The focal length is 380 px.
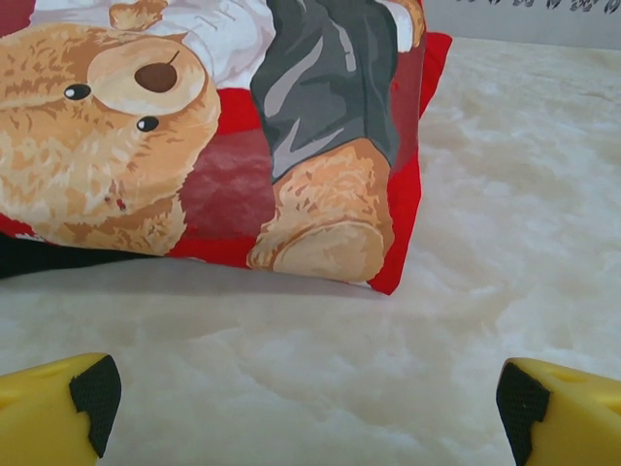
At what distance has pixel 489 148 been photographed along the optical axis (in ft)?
0.89

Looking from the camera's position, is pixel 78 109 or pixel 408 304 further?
pixel 408 304

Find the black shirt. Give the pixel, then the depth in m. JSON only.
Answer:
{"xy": [39, 257], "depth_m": 0.177}

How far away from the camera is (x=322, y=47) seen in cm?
16.3

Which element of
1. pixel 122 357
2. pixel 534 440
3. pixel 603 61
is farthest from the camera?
pixel 603 61

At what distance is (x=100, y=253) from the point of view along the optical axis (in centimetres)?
18.8

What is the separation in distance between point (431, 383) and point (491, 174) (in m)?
0.16

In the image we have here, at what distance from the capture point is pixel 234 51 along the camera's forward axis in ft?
0.53

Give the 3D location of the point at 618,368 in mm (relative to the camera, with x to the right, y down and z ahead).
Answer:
(136, 57, 164)

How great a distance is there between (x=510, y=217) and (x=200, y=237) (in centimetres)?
18.0

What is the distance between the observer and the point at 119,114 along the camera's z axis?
14.6 centimetres

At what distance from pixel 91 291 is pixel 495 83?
35.9 centimetres

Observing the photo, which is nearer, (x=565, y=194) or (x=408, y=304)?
(x=408, y=304)

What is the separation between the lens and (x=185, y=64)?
0.516 feet

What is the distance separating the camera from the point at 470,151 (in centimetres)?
26.8

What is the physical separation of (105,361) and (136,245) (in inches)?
2.51

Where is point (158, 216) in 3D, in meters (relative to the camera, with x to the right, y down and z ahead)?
(-0.054, -0.007, 0.141)

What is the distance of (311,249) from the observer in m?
0.16
